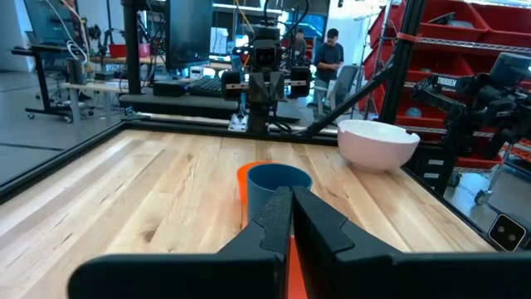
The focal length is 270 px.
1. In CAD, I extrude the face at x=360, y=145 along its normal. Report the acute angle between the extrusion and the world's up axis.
79 deg
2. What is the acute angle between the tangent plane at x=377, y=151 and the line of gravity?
12 deg
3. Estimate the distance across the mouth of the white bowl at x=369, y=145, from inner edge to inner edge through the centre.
0.158 metres
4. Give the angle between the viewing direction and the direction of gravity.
69 deg
